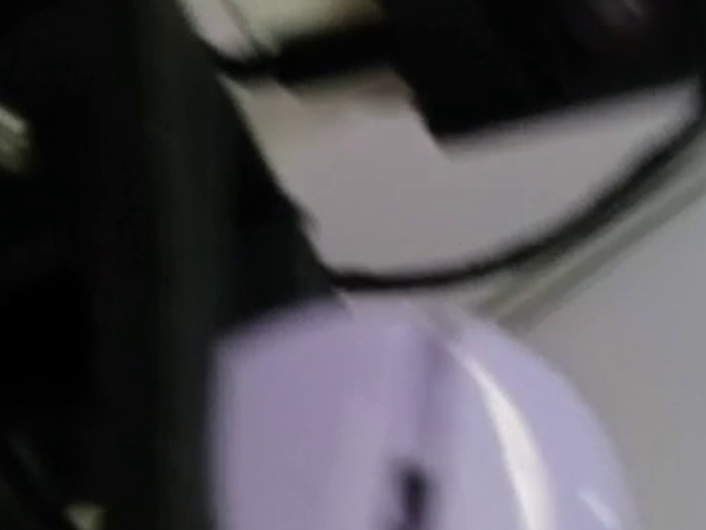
Which object, the spot at pixel (675, 83) or the spot at pixel (585, 307), has more distance to the camera? -> the spot at pixel (585, 307)
What distance separates the spot at pixel (675, 83) from the spot at pixel (222, 434)? Don't use digits. -> eighty-six millimetres
I'd like the distance from the camera to the spot at pixel (510, 371). Don't use digits. -> ninety-two millimetres
Which is closer to the camera if you compare the spot at pixel (138, 175) and the spot at pixel (308, 203)? -> the spot at pixel (138, 175)
So how far away from us is the spot at pixel (222, 434) in this picture? Don't use digits. -> ninety-two millimetres
Does the spot at pixel (622, 413) sit beyond the 300 millimetres mark from the camera? -> yep
How far are the spot at pixel (585, 307) and the spot at pixel (510, 371) from each other? Don't use digits. -> eight hundred twenty millimetres
